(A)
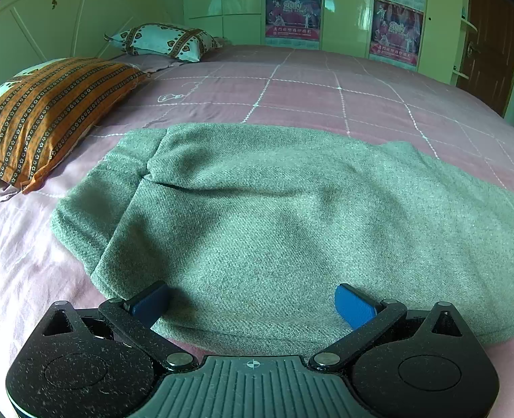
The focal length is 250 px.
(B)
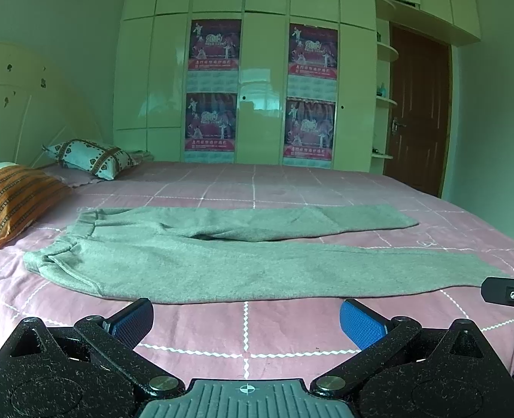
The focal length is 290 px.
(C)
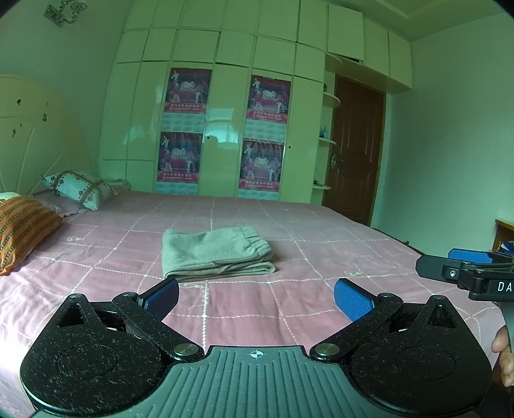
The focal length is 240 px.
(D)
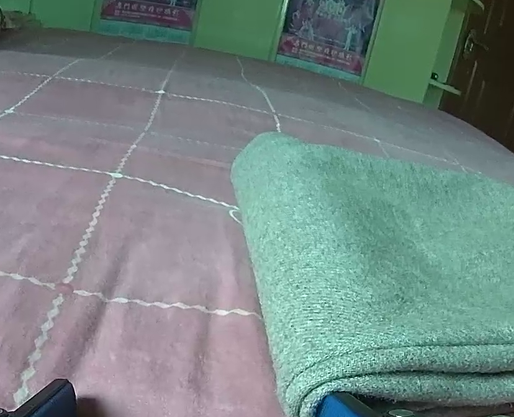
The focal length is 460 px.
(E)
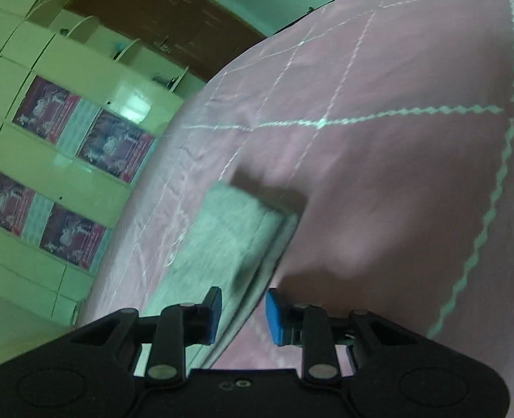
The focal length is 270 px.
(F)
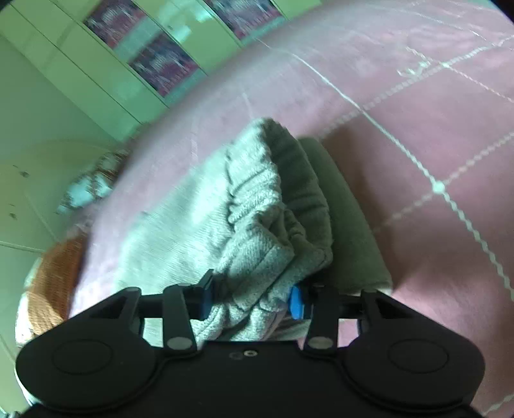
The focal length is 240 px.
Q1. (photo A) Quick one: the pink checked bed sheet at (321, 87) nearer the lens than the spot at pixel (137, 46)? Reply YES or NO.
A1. YES.

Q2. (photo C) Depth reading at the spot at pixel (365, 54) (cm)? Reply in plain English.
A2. Judging by eye, the spot at pixel (365, 54) is 198.9 cm from the camera.

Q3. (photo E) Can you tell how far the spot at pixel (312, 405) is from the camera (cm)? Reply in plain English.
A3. Looking through the camera, the spot at pixel (312, 405) is about 4.5 cm away.

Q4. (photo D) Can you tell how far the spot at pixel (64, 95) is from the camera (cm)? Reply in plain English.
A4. Seen from the camera, the spot at pixel (64, 95) lies at a depth of 50.7 cm.

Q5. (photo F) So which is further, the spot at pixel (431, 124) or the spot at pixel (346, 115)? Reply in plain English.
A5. Between the spot at pixel (431, 124) and the spot at pixel (346, 115), the one lying at greater depth is the spot at pixel (346, 115).

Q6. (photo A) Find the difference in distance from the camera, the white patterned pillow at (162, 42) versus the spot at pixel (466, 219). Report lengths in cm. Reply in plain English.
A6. Measured from the camera, the white patterned pillow at (162, 42) sits behind the spot at pixel (466, 219) by 48.1 cm.

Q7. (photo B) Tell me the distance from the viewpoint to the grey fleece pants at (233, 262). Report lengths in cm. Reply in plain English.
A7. The grey fleece pants at (233, 262) have a depth from the camera of 45.2 cm.

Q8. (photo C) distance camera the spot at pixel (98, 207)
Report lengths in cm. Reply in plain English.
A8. The camera is separated from the spot at pixel (98, 207) by 98.1 cm.

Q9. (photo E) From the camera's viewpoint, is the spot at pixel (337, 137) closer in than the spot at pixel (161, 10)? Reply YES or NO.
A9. YES.

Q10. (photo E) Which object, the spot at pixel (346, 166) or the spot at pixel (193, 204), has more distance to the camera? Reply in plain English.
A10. Between the spot at pixel (346, 166) and the spot at pixel (193, 204), the one lying at greater depth is the spot at pixel (193, 204).

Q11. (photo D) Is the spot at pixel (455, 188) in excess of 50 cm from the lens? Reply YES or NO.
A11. NO.

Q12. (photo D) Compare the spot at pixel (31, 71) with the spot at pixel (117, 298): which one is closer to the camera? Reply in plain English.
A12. The spot at pixel (31, 71) and the spot at pixel (117, 298) differ in depth, and the closer of them is the spot at pixel (117, 298).

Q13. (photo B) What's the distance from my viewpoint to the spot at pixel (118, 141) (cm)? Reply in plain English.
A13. Along the camera's viewing axis, the spot at pixel (118, 141) is 205.8 cm out.

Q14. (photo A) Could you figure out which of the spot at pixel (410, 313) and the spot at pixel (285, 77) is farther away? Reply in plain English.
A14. Checking the spot at pixel (410, 313) against the spot at pixel (285, 77), the farther from the camera turns out to be the spot at pixel (285, 77).

